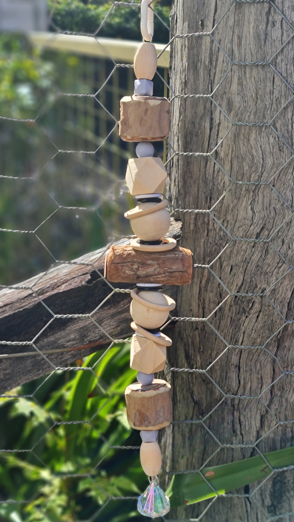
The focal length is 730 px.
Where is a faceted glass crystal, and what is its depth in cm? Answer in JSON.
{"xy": [153, 501], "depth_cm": 54.4}
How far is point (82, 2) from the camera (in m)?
0.623
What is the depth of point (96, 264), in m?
0.581
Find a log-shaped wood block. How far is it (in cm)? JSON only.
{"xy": [148, 265], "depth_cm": 51.7}
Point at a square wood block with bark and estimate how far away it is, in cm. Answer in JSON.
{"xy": [144, 118], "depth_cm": 50.0}
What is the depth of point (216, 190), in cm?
56.6
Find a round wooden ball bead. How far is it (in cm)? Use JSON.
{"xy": [148, 310], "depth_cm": 51.6}
